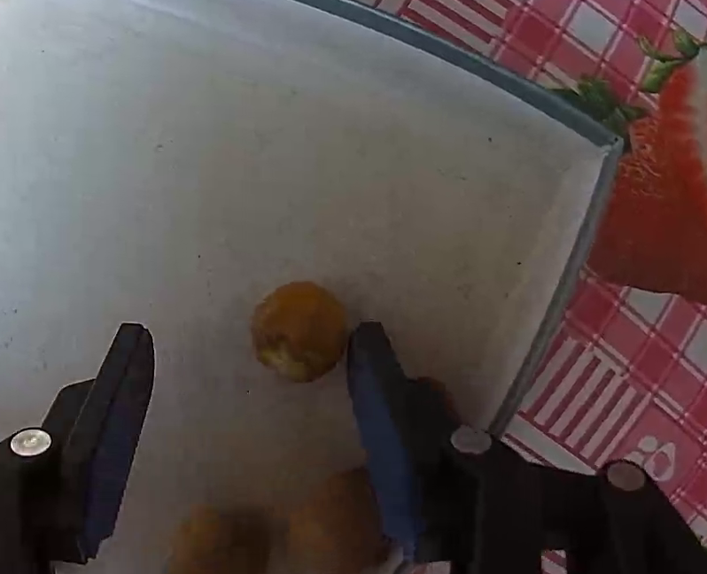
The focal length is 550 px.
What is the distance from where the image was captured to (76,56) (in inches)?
5.41

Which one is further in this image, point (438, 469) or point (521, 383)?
point (521, 383)

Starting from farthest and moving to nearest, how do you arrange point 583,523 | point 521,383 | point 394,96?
point 394,96, point 521,383, point 583,523

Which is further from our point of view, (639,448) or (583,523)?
(639,448)

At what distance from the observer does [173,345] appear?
0.465ft

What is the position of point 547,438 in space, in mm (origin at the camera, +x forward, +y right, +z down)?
(142, 55, 43)

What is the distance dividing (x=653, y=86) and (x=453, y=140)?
0.07 metres

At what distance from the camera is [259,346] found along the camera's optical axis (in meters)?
0.13

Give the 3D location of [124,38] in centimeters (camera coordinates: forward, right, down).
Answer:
(13.6, -6.5, -7.2)

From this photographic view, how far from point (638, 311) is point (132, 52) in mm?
162

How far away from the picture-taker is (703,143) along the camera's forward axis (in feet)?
0.43

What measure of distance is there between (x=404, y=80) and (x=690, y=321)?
106 millimetres

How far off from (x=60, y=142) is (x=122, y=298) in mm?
51

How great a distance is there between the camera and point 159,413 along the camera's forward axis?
0.14 m

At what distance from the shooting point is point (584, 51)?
0.13 meters

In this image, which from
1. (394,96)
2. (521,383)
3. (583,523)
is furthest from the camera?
(394,96)

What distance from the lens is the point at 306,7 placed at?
0.350ft

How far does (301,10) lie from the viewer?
0.11m

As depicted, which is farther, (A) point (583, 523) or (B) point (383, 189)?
(B) point (383, 189)

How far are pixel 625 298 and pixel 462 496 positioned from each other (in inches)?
3.34

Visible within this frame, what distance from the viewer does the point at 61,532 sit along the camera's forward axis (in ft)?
0.21

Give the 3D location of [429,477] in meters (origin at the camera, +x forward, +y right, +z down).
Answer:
(0.086, 0.013, 0.031)

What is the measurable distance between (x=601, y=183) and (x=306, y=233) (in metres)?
0.07
